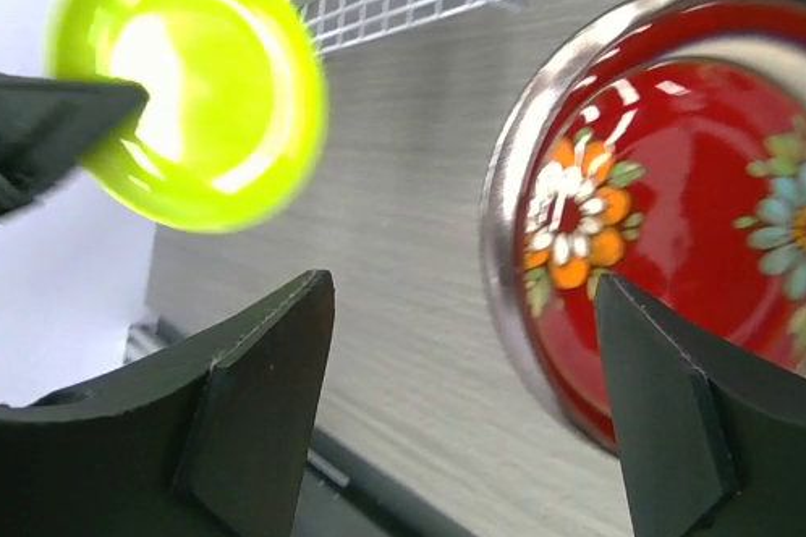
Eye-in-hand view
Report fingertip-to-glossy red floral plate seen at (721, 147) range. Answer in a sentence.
Measured from the fingertips, the glossy red floral plate seen at (721, 147) is 15.7 centimetres away.
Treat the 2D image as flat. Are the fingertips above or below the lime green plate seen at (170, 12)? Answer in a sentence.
In the 2D image, the fingertips are below the lime green plate seen at (170, 12).
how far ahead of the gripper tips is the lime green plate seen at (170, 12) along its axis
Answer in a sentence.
Depth-wise, along the approach, the lime green plate seen at (170, 12) lies in front of the fingers by 19.9 centimetres.
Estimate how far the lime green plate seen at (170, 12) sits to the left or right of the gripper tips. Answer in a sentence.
The left/right displacement of the lime green plate seen at (170, 12) relative to the tool tip is 15.3 centimetres left.
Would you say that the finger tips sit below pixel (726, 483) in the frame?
No.
